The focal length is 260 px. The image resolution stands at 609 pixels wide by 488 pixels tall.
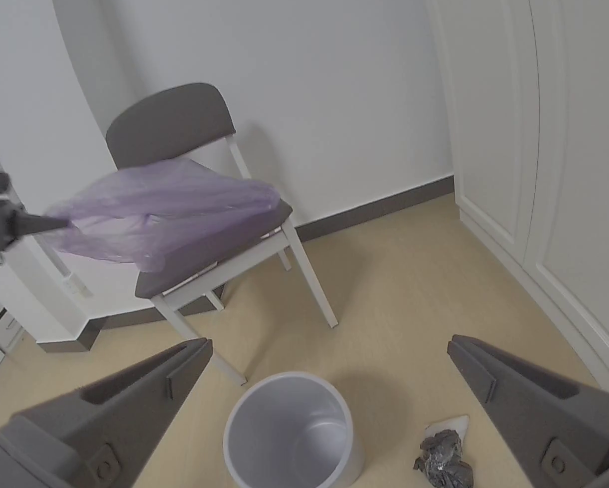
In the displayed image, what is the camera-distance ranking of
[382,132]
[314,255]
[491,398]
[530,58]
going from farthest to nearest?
[314,255]
[382,132]
[530,58]
[491,398]

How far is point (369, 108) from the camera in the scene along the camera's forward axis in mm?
880

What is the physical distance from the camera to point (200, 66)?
77.0 centimetres

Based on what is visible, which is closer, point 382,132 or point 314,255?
point 382,132

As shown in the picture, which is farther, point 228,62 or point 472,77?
point 228,62

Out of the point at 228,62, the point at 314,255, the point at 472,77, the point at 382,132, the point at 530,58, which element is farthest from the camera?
the point at 314,255

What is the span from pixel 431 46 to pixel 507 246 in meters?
0.777

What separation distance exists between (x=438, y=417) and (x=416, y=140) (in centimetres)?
96.9

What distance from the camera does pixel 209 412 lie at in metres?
0.695

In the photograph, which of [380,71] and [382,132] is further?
[382,132]

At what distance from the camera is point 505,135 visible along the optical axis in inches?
18.61

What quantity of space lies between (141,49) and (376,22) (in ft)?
2.873

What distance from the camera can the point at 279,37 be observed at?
2.390 feet

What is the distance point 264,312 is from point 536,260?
0.883m

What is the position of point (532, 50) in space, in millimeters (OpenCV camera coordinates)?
(414, -343, 278)

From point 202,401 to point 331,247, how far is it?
760mm

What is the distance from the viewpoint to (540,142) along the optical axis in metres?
0.369

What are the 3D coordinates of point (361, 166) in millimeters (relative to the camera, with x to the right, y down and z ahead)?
(234, -318, 1020)

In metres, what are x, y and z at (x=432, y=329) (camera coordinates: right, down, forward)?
(0.355, 0.248, 0.662)

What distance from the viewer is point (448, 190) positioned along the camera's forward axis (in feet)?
3.575

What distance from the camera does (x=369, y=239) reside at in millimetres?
1070

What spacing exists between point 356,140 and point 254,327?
0.805m

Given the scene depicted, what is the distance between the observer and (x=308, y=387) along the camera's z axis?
47.2 cm
